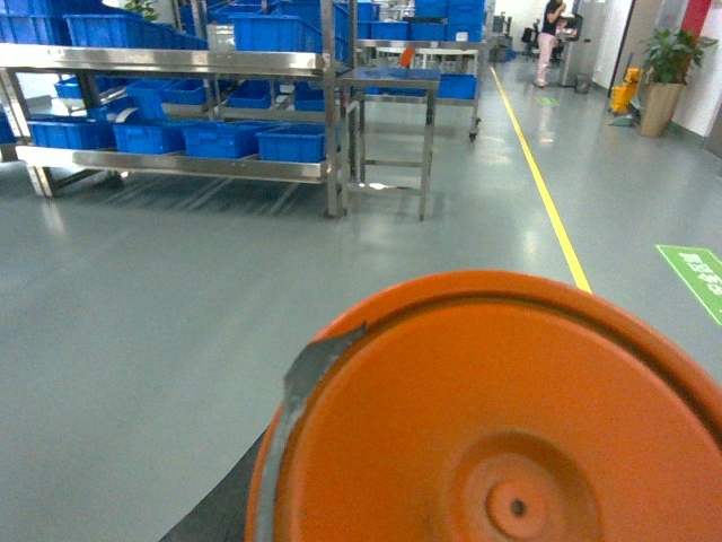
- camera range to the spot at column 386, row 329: 10.8 centimetres
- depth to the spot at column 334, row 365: 10.6 centimetres
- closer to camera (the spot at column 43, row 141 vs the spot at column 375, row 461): the spot at column 375, row 461
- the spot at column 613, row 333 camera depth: 9.4 centimetres
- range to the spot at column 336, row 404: 10.2 centimetres
